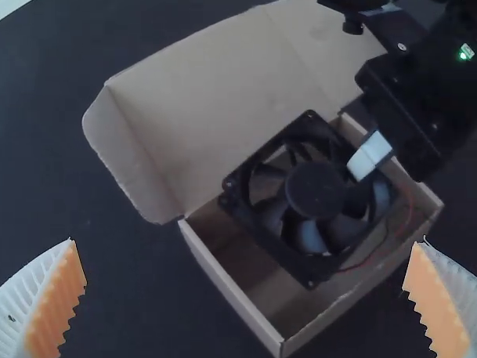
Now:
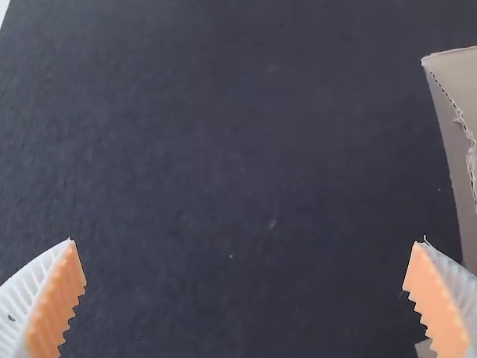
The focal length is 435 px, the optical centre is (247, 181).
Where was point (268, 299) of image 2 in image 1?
[95, 268]
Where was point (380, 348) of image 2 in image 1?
[174, 277]
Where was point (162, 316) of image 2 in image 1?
hidden
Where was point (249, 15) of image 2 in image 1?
[55, 100]
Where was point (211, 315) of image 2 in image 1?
hidden
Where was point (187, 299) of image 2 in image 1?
hidden
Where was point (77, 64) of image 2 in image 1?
out of view
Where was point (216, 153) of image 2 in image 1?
[49, 194]
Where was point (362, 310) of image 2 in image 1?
[154, 257]
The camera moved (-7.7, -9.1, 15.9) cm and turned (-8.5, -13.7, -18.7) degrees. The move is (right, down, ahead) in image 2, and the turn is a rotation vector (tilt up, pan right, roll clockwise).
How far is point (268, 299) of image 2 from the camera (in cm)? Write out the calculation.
Match in image 1: (95, 268)
Lens distortion: too large to triangulate
Depth ≈ 28.2 cm
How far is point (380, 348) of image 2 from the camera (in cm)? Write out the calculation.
Match in image 1: (174, 277)
Lens distortion: too large to triangulate
Depth ≈ 25.7 cm
